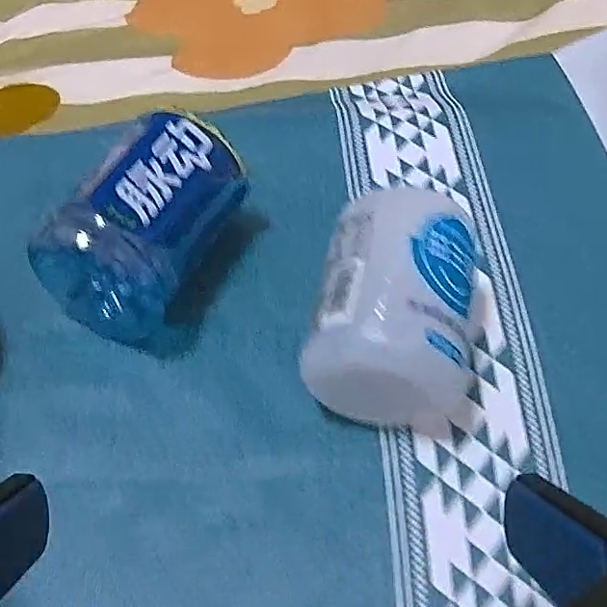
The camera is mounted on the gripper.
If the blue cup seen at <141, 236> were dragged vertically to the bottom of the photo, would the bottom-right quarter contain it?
No.
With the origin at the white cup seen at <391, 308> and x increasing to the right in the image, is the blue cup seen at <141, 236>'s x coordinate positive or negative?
Negative.
